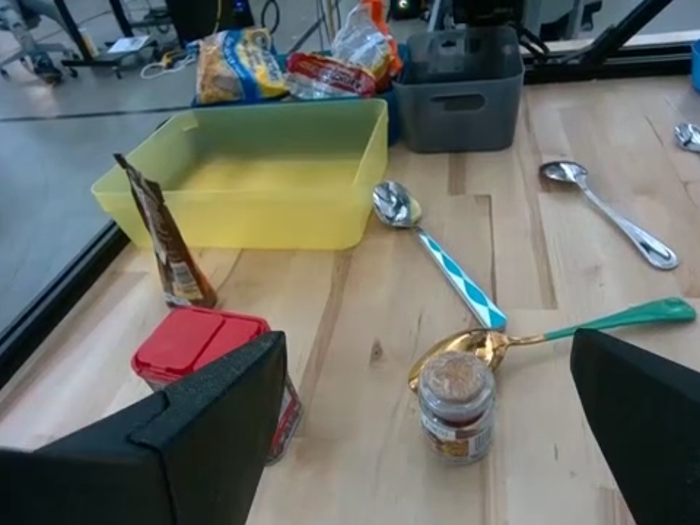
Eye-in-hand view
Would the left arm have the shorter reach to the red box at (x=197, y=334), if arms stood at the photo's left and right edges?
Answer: yes
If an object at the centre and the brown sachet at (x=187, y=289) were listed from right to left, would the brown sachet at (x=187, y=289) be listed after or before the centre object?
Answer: after
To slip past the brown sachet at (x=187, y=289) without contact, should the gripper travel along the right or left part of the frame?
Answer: right
